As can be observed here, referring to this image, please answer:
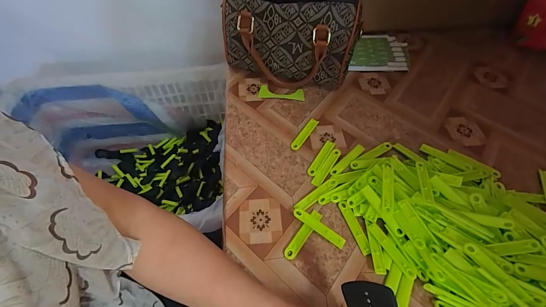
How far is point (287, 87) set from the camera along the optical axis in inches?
21.21

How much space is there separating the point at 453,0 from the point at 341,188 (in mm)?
543

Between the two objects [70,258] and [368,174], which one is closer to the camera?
[70,258]

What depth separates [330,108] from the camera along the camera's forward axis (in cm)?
50.7

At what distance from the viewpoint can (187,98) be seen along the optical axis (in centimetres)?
116.3

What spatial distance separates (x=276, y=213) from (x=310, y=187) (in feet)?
0.21

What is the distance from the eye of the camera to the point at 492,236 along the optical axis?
0.34 meters

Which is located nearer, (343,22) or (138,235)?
(138,235)

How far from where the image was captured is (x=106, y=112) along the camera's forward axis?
1135 millimetres

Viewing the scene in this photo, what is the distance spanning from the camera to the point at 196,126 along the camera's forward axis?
4.184 ft

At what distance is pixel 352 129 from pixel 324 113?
5.9cm

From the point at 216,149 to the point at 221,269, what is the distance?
2.121 ft

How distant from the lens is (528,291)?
0.979 feet

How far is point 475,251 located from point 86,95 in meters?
1.26

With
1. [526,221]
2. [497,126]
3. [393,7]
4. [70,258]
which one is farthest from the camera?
[393,7]

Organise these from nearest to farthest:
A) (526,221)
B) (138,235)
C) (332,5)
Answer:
(138,235) < (526,221) < (332,5)

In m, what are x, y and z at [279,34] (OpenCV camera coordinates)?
(0.011, -0.203, 0.465)

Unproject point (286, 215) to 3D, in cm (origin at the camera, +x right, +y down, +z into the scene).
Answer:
(1.9, 8.6, 38.3)

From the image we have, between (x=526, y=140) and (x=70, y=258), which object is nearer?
(x=70, y=258)

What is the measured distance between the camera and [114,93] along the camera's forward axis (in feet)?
3.46

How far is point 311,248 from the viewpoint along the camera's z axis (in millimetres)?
359

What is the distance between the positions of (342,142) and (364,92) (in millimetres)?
142

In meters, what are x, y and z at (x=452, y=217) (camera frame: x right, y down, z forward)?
(0.229, 0.082, 0.349)
